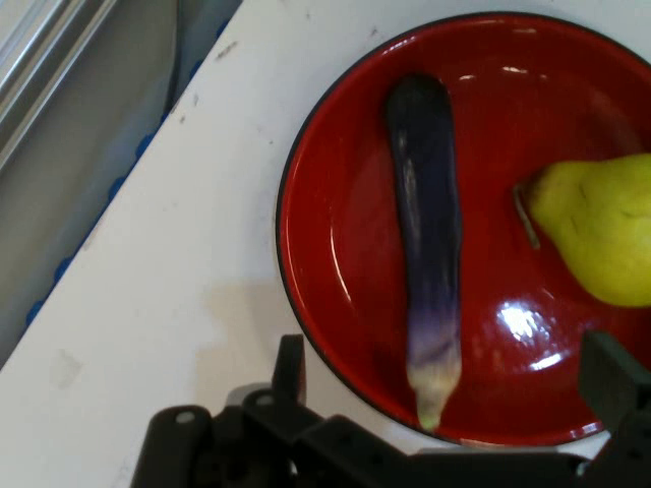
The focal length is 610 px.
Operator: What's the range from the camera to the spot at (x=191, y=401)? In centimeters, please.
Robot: 38.5 centimeters
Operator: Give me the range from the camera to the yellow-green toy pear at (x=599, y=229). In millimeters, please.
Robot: 308 millimeters
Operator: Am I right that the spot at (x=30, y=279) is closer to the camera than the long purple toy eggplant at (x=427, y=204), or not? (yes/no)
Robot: no
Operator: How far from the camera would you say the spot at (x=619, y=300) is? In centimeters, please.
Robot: 32.0 centimeters
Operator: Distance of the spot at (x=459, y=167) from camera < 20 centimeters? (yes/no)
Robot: no
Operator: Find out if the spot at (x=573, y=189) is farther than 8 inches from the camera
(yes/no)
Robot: yes
